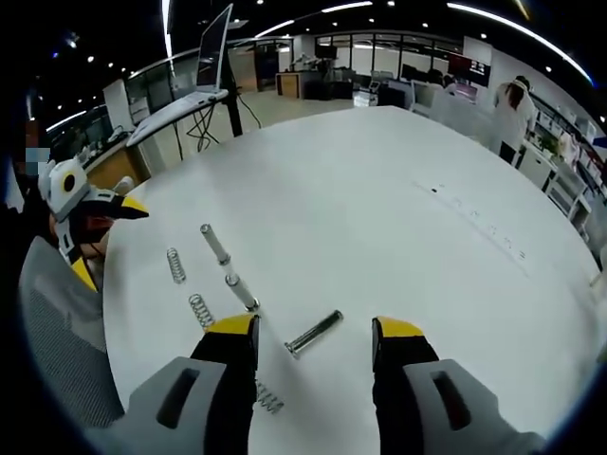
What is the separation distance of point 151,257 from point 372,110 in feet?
2.860

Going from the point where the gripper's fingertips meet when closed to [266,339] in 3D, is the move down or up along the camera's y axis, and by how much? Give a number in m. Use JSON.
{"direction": "down", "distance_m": 0.039}

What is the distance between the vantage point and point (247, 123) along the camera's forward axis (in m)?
2.967

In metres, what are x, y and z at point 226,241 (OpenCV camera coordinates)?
(-0.111, 0.013, 0.246)

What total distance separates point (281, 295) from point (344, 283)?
0.067 meters

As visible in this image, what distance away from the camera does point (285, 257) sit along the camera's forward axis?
0.228 meters

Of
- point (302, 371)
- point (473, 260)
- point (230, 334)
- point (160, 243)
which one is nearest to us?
point (230, 334)

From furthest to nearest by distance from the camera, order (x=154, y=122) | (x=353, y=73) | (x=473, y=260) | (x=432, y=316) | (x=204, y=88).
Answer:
(x=353, y=73)
(x=204, y=88)
(x=154, y=122)
(x=473, y=260)
(x=432, y=316)

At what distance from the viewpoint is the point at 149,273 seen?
0.209 m

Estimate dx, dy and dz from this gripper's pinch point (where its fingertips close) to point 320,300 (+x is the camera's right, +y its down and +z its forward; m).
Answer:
(0.005, 0.007, 0.065)

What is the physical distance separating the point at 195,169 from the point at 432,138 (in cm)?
68.5

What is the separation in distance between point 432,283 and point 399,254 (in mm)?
54

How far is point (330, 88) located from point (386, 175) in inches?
202.22

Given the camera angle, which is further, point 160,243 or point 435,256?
point 160,243

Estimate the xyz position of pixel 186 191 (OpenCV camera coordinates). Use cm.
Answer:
(-24.5, -7.9, 33.4)

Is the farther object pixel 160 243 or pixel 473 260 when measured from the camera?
pixel 160 243

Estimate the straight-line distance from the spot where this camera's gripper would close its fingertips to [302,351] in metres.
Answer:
0.057

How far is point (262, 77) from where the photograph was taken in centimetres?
451.6

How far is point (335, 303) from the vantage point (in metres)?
0.188

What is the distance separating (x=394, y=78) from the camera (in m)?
3.877

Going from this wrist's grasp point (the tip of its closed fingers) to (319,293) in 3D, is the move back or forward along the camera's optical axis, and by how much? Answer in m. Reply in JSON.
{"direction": "forward", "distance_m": 0.071}

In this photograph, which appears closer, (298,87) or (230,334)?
(230,334)

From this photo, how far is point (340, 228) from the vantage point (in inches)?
10.04

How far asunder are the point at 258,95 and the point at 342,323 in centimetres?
640.3

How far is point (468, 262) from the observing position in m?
0.209

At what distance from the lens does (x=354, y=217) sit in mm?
269

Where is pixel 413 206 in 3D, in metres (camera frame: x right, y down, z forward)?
(0.159, -0.039, 0.284)
